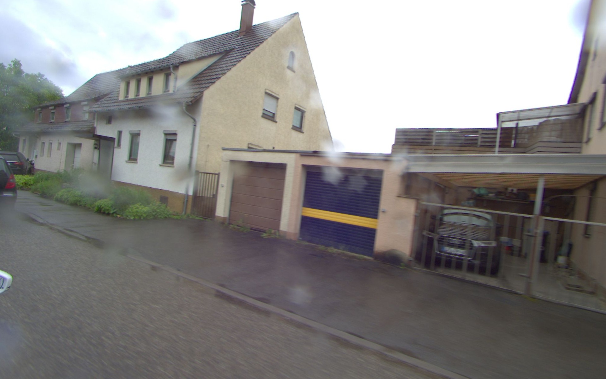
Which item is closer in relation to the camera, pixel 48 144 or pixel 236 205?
pixel 236 205

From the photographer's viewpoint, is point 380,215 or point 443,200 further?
point 443,200

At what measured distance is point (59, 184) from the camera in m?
15.5

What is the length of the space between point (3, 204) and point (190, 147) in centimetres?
559

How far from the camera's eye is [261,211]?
1017 centimetres

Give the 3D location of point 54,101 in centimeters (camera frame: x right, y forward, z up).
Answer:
(-2078, 2588, 769)

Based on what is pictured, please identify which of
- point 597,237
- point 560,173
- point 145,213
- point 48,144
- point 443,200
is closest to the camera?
point 560,173

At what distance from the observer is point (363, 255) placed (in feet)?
26.8

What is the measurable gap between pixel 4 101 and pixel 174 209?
2577 centimetres

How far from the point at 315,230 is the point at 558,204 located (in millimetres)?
9536

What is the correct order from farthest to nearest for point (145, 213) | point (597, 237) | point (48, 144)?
point (48, 144) > point (145, 213) > point (597, 237)

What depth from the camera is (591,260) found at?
24.4 feet

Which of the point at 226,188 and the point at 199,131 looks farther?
the point at 199,131

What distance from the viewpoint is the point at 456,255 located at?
6954mm

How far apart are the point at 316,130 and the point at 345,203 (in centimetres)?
1020

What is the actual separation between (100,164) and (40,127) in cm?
1298

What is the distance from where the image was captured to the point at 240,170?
35.4ft

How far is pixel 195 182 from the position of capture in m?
11.7

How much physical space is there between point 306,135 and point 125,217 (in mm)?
10128

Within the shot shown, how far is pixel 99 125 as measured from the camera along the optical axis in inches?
661

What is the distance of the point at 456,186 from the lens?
13.1 m

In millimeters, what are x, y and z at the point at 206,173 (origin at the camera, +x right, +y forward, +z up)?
(-3579, 11441, 857)

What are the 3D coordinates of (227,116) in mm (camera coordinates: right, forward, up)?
(-3136, 12619, 3186)
